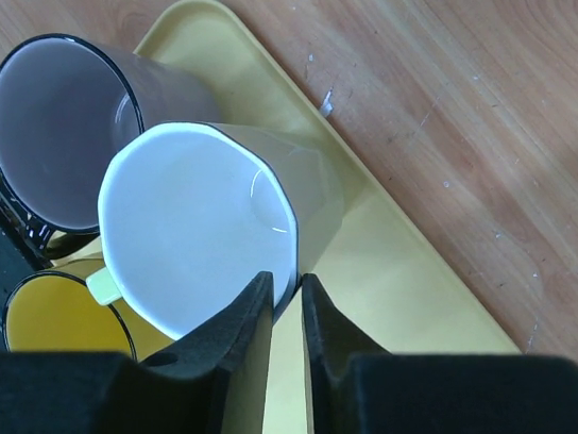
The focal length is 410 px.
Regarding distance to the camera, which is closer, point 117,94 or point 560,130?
point 560,130

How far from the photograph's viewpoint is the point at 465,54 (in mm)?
211

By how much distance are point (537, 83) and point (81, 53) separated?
219mm

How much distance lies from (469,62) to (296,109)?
9.5 centimetres

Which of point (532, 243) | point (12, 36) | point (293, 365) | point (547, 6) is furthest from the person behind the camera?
point (12, 36)

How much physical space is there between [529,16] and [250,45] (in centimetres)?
14.8

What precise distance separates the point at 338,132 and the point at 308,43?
0.053 m

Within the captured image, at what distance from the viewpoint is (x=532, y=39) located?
0.655ft

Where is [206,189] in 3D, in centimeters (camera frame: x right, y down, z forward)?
(-3.9, -1.3, 20.0)

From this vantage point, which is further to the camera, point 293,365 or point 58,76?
point 293,365

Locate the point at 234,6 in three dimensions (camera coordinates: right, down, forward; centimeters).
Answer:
(-3.2, -12.3, 24.6)

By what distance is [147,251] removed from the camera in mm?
172

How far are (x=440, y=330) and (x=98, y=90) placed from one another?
240mm

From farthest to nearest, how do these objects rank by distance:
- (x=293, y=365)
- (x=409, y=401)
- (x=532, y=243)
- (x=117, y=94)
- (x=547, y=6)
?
1. (x=293, y=365)
2. (x=117, y=94)
3. (x=532, y=243)
4. (x=547, y=6)
5. (x=409, y=401)

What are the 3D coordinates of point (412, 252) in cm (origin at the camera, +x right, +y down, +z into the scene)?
(7.2, 2.1, 23.6)

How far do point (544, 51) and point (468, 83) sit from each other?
37 millimetres

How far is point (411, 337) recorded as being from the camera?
0.804 feet

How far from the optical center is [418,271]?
23.7 cm

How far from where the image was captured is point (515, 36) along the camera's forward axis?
0.202 m

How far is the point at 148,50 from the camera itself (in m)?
0.263

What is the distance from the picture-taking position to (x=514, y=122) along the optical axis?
20.9 cm

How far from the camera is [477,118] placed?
0.214m

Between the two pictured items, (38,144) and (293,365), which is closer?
(38,144)
